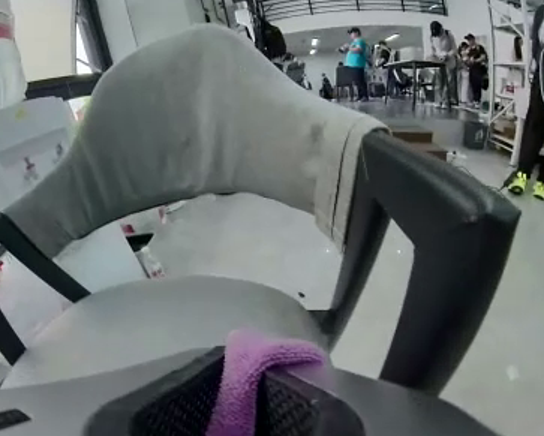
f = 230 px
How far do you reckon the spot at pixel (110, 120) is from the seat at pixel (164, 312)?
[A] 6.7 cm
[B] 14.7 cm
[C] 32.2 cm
[C]
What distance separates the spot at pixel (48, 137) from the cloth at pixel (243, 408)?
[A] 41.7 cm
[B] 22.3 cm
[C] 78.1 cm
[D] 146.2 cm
[C]
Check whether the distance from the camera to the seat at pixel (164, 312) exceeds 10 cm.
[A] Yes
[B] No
[A]
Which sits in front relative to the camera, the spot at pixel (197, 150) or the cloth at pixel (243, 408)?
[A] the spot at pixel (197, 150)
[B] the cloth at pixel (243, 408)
[B]
